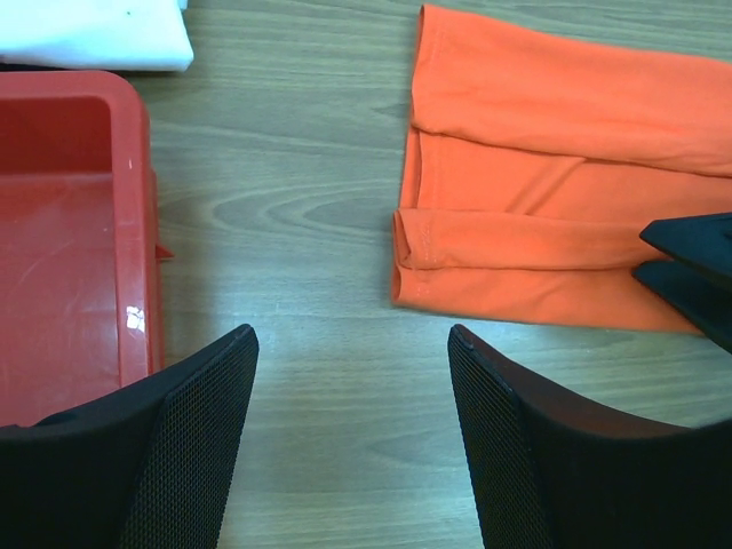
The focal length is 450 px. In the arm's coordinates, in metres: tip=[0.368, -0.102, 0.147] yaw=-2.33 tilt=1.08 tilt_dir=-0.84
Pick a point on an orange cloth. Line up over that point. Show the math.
Orange cloth: at (553, 143)
Where the gripper would land: (328, 352)
Offset right in the picture ≈ 0.153 m
Offset up in the picture ≈ 0.142 m
Picture right, in the arm's axes = (cos(yaw), sin(yaw)) = (cos(-2.33), sin(-2.33)) = (-0.688, -0.725)
Picture up, in the arm's axes = (-sin(yaw), cos(yaw)) = (0.725, -0.688)
Move = offset right × picture right + offset up × picture up = 0.153 × (-0.688, -0.725) + 0.142 × (0.725, -0.688) = (-0.002, -0.209) m
Target = tip + move = (0.368, -0.102) + (-0.002, -0.209) = (0.366, -0.311) m
Length of the move = √((-0.002)² + (-0.209)²) = 0.209 m
Lined up before moving (within 0.02 m)? 0.209 ≥ 0.02, so no
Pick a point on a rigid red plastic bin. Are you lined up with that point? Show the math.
Rigid red plastic bin: at (80, 279)
Where the gripper would land: (328, 352)
Offset right in the picture ≈ -0.144 m
Offset up in the picture ≈ 0.041 m
Picture right, in the arm's axes = (cos(yaw), sin(yaw)) = (cos(-2.33), sin(-2.33)) = (-0.688, -0.725)
Picture up, in the arm's axes = (-sin(yaw), cos(yaw)) = (0.725, -0.688)
Move = offset right × picture right + offset up × picture up = -0.144 × (-0.688, -0.725) + 0.041 × (0.725, -0.688) = (0.129, 0.076) m
Target = tip + move = (0.368, -0.102) + (0.129, 0.076) = (0.497, -0.026) m
Length of the move = √(0.129² + 0.076²) = 0.150 m
Lined up (within 0.02 m)? 0.150 ≥ 0.02, so no
